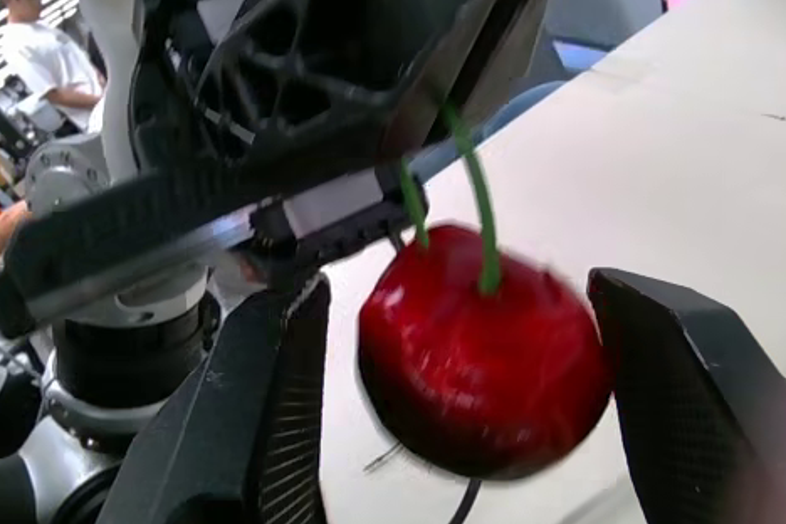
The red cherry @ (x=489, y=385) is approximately 3.4 centimetres in width.
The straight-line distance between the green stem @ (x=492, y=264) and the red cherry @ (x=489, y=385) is 1.5 centimetres.
